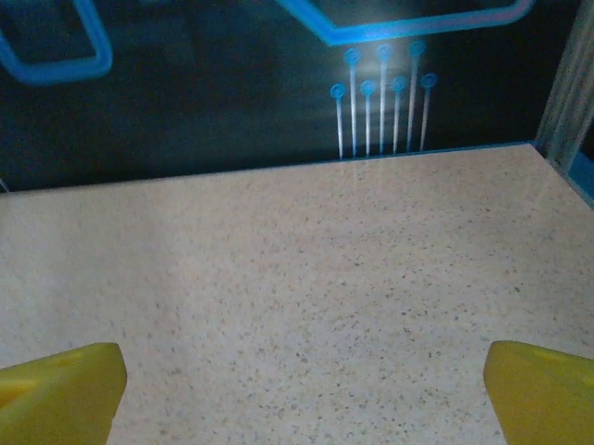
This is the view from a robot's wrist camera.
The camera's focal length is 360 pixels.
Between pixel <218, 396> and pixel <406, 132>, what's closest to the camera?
Pixel <218, 396>.

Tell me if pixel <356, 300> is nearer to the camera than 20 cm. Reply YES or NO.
NO.

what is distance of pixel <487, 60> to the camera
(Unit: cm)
42.3 cm.

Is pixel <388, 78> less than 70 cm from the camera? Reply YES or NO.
YES.

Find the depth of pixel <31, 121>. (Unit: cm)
47.5 cm.

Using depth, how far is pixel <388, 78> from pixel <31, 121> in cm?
46.6 cm.

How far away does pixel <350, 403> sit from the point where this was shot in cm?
25.1 cm.

